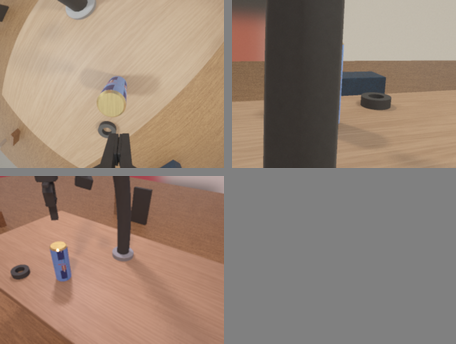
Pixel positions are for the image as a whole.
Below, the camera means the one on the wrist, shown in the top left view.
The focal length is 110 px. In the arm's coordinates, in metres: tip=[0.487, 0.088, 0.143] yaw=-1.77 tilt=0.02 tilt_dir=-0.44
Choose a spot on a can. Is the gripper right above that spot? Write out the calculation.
Can: at (113, 97)
Going straight down, the gripper lands at: (123, 101)
Error right in the picture ≈ -0.016 m
Error up in the picture ≈ 0.006 m
Picture right, in the arm's axes = (cos(yaw), sin(yaw)) = (cos(-1.77), sin(-1.77)) = (-0.198, -0.980)
Picture up, in the arm's axes = (-sin(yaw), cos(yaw)) = (0.980, -0.198)
Move = error right × picture right + error up × picture up = -0.016 × (-0.198, -0.980) + 0.006 × (0.980, -0.198) = (0.009, 0.014) m
Target = tip + move = (0.487, 0.088) + (0.009, 0.014) = (0.496, 0.102) m
Distance to move = √(0.009² + 0.014²) = 0.017 m
Lined up (within 0.02 m)? 0.017 < 0.02, so yes
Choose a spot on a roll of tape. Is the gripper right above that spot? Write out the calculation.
Roll of tape: at (106, 125)
Going straight down, the gripper lands at: (123, 101)
Error right in the picture ≈ -0.061 m
Error up in the picture ≈ -0.131 m
Picture right, in the arm's axes = (cos(yaw), sin(yaw)) = (cos(-1.77), sin(-1.77)) = (-0.198, -0.980)
Picture up, in the arm's axes = (-sin(yaw), cos(yaw)) = (0.980, -0.198)
Move = error right × picture right + error up × picture up = -0.061 × (-0.198, -0.980) + (-0.131) × (0.980, -0.198) = (-0.116, 0.086) m
Target = tip + move = (0.487, 0.088) + (-0.116, 0.086) = (0.371, 0.174) m
Distance to move = √((-0.116)² + 0.086²) = 0.144 m
Lined up (within 0.02 m)? 0.144 ≥ 0.02, so no
